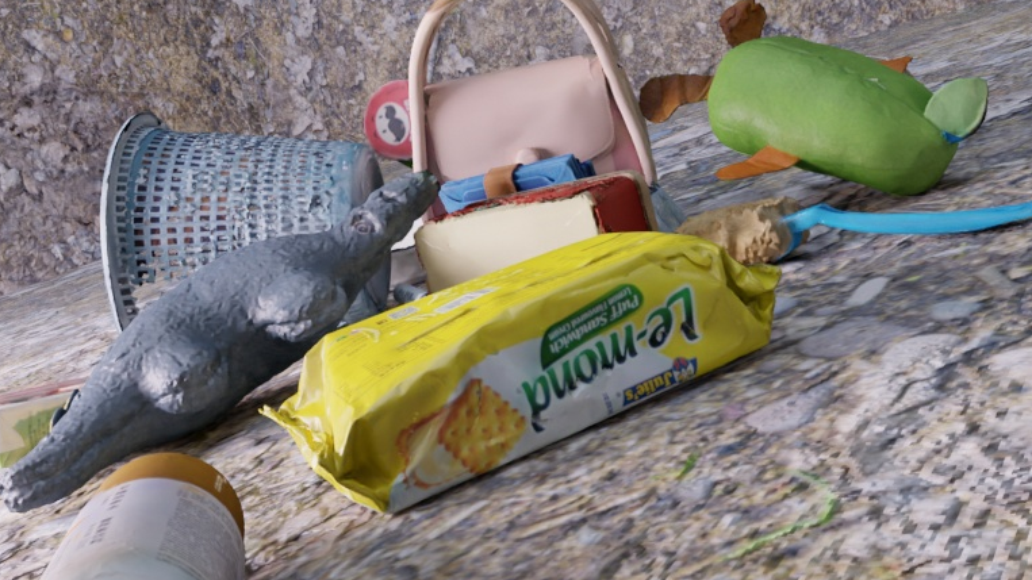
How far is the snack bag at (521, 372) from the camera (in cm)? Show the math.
Edges: (313, 471), (777, 267)
Actual span ≈ 26.4 cm
Apparent span = √((777 - 313)² + (471 - 267)²) = 507 px
Focal length ≈ 1240 px
Distance from the camera = focal length · actual span / apparent span = 1240 · 26.4 / 507 = 64.6 cm
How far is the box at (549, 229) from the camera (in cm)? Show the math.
Edges: (418, 258), (650, 192)
Actual span ≈ 16.5 cm
Apparent span = √((650 - 418)² + (258 - 192)²) = 241 px
Distance from the camera = focal length · actual span / apparent span = 1240 · 16.5 / 241 = 84.9 cm
